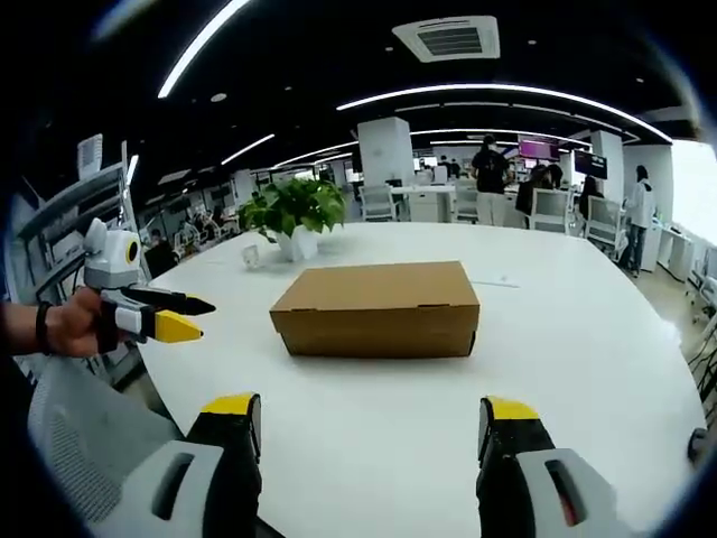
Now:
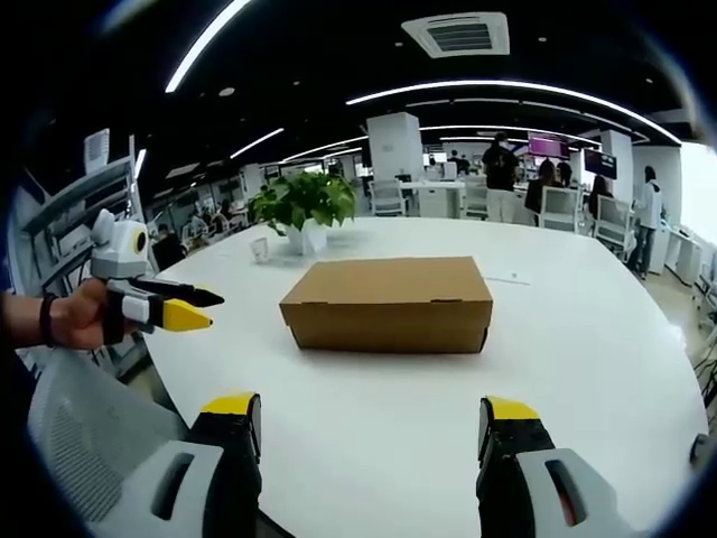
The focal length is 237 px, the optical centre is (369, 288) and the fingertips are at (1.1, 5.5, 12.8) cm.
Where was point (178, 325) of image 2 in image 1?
[170, 337]
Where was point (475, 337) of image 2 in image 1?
[464, 341]
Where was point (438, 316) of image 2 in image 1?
[426, 321]
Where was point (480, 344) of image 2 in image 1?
[469, 347]
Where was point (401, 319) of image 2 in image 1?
[390, 325]
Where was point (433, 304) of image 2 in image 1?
[420, 309]
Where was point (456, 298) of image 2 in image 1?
[443, 303]
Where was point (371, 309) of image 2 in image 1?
[359, 315]
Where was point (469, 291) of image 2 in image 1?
[456, 295]
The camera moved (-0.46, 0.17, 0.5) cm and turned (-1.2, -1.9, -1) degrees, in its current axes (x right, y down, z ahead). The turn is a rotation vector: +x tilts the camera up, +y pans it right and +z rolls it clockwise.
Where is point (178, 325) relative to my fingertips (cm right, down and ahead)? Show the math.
In image 1: (170, 337)
Lens distortion: too large to triangulate
Estimated depth ≈ 16.6 cm
Right of the camera ≈ -17.7 cm
Down from the camera ≈ 3.5 cm
Offset = (right, down, depth) − fingertips = (-17.7, 3.5, 16.6) − (1.1, 5.5, 12.8) = (-18.8, -2.0, 3.8) cm
Would the fingertips close on that exact spot? no
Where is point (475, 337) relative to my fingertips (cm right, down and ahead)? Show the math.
In image 1: (464, 341)
Lens distortion: small
Corrected for the turn = (464, 341) rotated by (1.2, 1.9, 1) degrees = (472, 338)
Parallax in x = 472 − 475 = -3 px, too small to triangulate
Estimated depth ≈ 29.9 cm
Right of the camera ≈ 14.6 cm
Down from the camera ≈ 6.8 cm
Offset = (right, down, depth) − fingertips = (14.6, 6.8, 29.9) − (1.1, 5.5, 12.8) = (13.5, 1.3, 17.1) cm
Would the fingertips close on that exact spot? no
